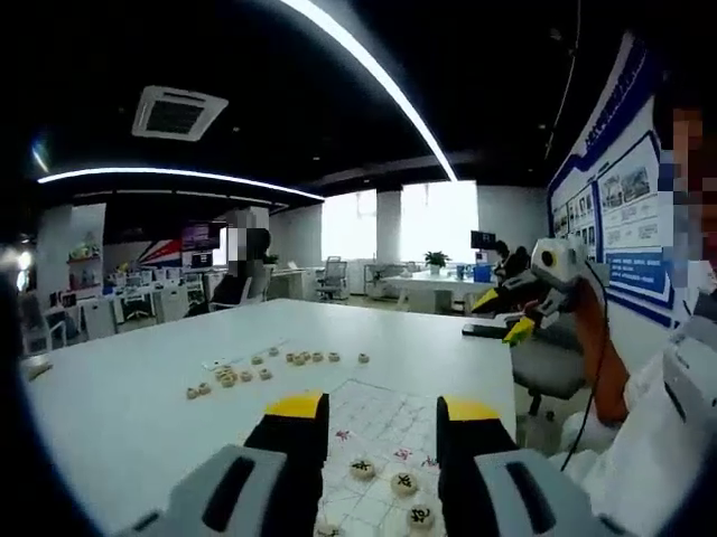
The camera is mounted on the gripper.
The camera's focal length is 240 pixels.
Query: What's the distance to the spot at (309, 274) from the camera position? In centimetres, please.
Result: About 434.1 cm.
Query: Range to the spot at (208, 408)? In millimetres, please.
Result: About 283 mm.
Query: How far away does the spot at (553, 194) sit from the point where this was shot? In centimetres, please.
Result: About 317.0 cm.
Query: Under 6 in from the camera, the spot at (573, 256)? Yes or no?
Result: No.
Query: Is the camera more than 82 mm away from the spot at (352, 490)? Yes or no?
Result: Yes.
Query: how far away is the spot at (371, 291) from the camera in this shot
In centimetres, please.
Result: About 486.7 cm.
